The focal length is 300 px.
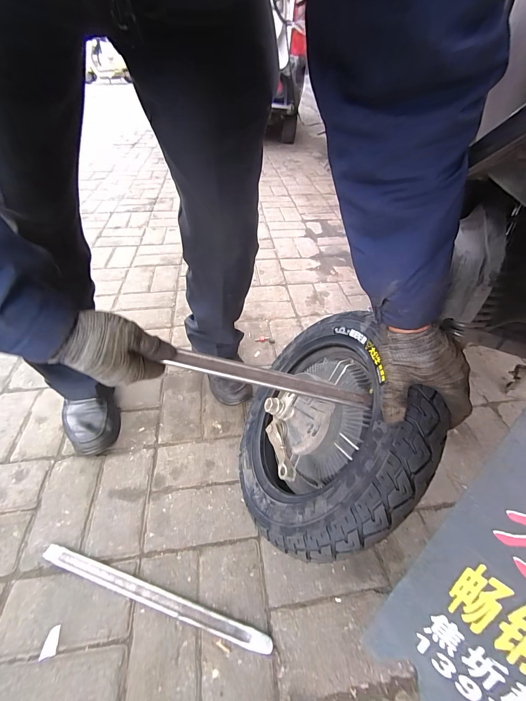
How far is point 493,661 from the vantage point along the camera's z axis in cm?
20.3

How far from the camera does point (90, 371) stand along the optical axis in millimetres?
302

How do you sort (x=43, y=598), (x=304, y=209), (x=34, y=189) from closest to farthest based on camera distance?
(x=34, y=189), (x=43, y=598), (x=304, y=209)

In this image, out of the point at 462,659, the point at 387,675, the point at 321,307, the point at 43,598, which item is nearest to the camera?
the point at 462,659

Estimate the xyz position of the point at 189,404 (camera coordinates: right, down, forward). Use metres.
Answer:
(-0.179, 0.130, 0.722)

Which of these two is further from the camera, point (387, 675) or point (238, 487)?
point (238, 487)

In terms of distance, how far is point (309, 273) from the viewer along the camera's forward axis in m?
1.172

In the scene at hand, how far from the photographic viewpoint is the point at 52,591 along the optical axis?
46.6cm

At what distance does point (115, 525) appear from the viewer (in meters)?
0.532

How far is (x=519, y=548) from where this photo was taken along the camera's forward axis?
18.6 centimetres

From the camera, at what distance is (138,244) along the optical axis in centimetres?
137.3

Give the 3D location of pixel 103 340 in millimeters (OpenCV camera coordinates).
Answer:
(-155, -10, 289)

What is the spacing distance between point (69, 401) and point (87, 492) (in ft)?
0.680

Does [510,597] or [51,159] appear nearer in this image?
[510,597]

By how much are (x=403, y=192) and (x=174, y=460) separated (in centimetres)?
59.9

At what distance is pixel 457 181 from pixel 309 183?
2.106m

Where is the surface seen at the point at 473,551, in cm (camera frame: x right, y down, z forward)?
(14.4, 13.8, 20.4)

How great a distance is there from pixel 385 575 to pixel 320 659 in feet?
0.504

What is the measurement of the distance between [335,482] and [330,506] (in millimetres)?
28

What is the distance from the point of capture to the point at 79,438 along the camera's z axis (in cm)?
61.7

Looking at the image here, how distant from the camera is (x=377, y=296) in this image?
1.032 ft

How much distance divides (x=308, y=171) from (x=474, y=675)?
2616 mm

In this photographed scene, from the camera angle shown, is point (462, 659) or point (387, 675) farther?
point (387, 675)
